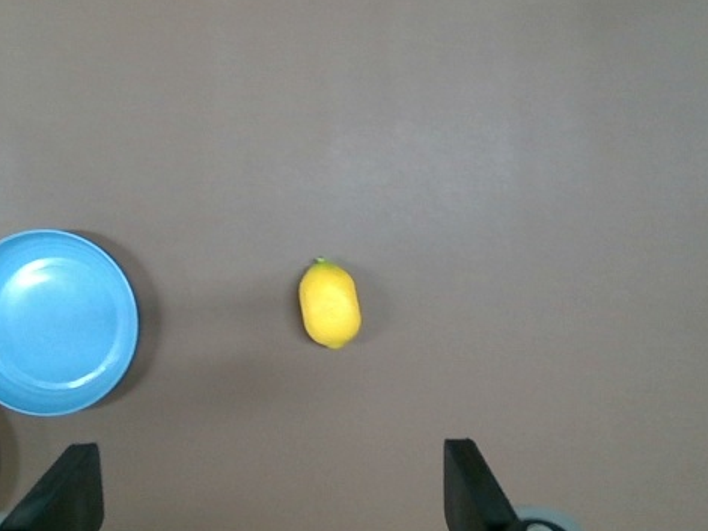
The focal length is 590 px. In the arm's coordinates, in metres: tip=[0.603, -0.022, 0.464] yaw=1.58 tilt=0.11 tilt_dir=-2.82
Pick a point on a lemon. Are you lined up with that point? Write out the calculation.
Lemon: at (327, 287)
Spot straight below the gripper: (311, 290)
Gap right in the picture ≈ 0.017 m
Gap up in the picture ≈ 0.003 m
Picture right, in the arm's axes = (cos(yaw), sin(yaw)) = (cos(1.58), sin(1.58)) = (-0.009, 1.000)
Picture up, in the arm's axes = (-sin(yaw), cos(yaw)) = (-1.000, -0.009)
Move = gap right · picture right + gap up · picture up = 0.017 · (-0.009, 1.000) + 0.003 · (-1.000, -0.009) = (-0.003, 0.017) m
Goal = tip + move = (0.603, -0.022) + (-0.003, 0.017) = (0.600, -0.005) m
Distance to move = √((-0.003)² + 0.017²) = 0.017 m
Lined up (within 0.02 m)? 0.017 < 0.02, so yes
